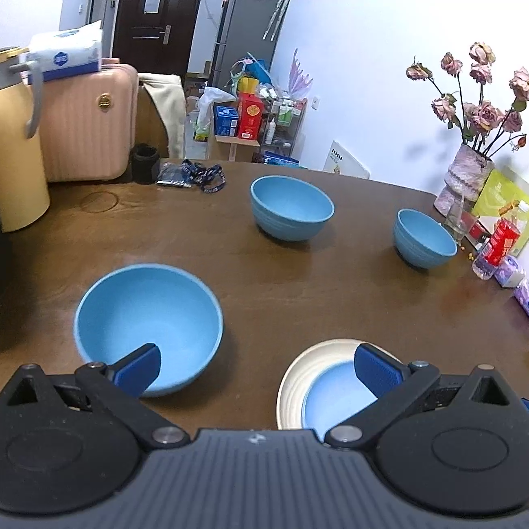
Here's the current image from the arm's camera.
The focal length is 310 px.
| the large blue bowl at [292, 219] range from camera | 46.8 cm |
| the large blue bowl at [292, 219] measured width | 13.2 cm |
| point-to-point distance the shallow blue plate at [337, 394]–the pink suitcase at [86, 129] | 60.7 cm |
